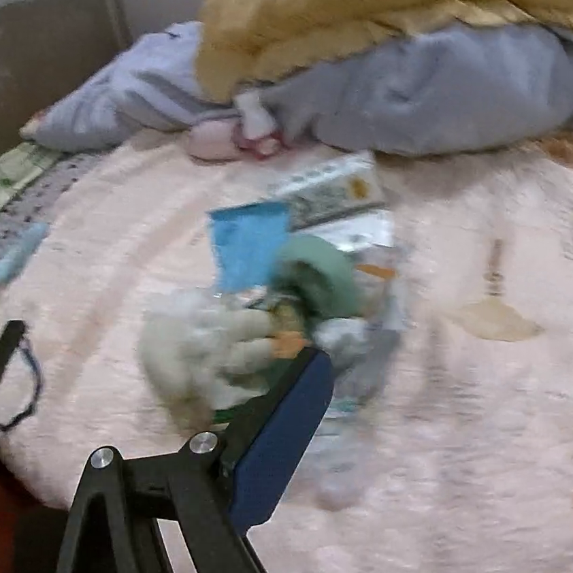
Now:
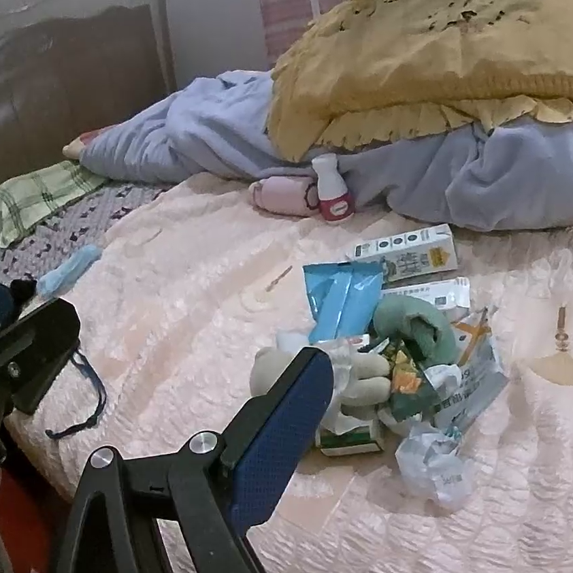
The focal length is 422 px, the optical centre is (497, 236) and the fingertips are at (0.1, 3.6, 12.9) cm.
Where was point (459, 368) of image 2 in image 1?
[362, 322]
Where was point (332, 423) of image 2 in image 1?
[212, 396]
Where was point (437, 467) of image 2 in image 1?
[322, 453]
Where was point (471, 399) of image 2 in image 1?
[371, 362]
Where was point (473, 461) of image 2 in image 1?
[370, 442]
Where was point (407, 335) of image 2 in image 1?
[297, 285]
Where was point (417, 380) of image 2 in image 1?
[299, 342]
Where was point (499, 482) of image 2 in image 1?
[401, 470]
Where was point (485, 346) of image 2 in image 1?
[389, 294]
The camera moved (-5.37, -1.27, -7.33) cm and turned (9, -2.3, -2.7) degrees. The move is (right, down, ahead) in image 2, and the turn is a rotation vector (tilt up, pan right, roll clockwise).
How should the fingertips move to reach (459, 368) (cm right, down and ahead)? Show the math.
Same point in image 1: (362, 322)
Lens distortion: small
With the camera's turn undone = (362, 322) rotated by (-9, 2.3, 2.7) degrees = (369, 386)
Disparity in x = 369 − 459 = -90 px
Pixels from centre = 369 − 497 = -128 px
Depth = (focal length × move right − pixels from centre × move ahead) ÷ disparity = (422 × (-5.37) − (-128) × (-7.33)) ÷ (-90) = (-2266.14 − 938.24) ÷ (-90) = -3204.38 ÷ (-90) = 35.6 cm
Right of the camera ≈ -3.3 cm
Down from the camera ≈ 11.6 cm
Offset = (right, down, depth) − fingertips = (-3.3, 11.6, 35.6) − (0.1, 3.6, 12.9) = (-3.4, 8.0, 22.7) cm
Would closing now pinch that exact spot? no
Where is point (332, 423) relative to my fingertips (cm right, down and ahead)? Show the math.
Same point in image 1: (212, 396)
Lens distortion: too large to triangulate
Estimated depth ≈ 26.3 cm
Right of the camera ≈ -11.8 cm
Down from the camera ≈ 13.4 cm
Offset = (right, down, depth) − fingertips = (-11.8, 13.4, 26.3) − (0.1, 3.6, 12.9) = (-11.9, 9.8, 13.4) cm
Would closing now pinch that exact spot? no
